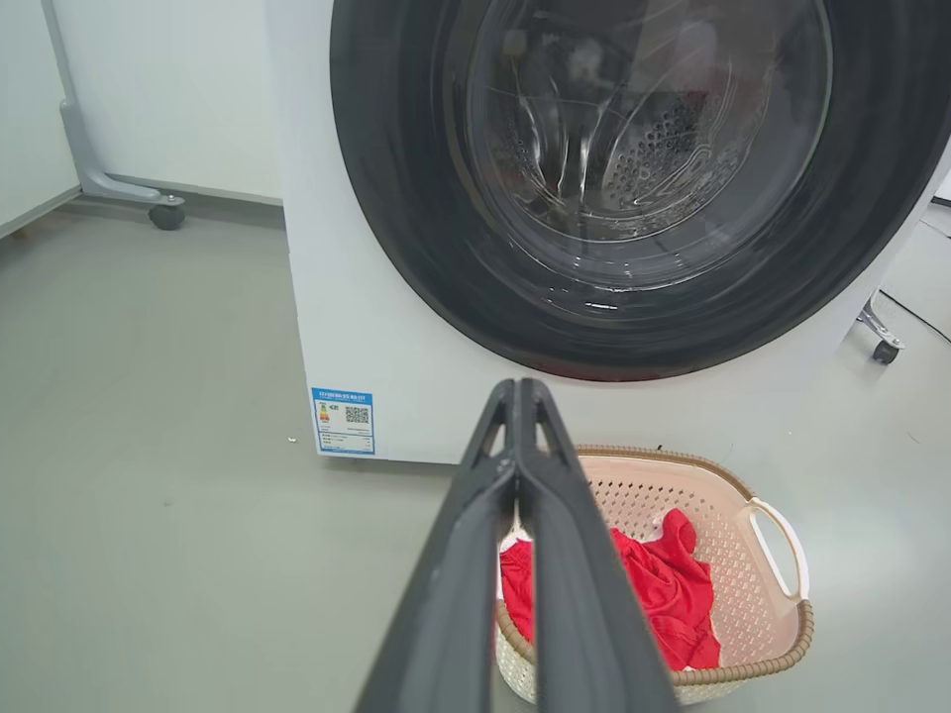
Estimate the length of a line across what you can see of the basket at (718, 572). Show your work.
True size ~ 22.8 cm
Opposite edges: (668, 451), (761, 675)
Apparent size = sqrt((761 - 668)**2 + (675 - 451)**2) = 243 px
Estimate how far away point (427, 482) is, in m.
0.677
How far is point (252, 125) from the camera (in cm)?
110.3
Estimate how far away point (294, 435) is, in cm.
69.2
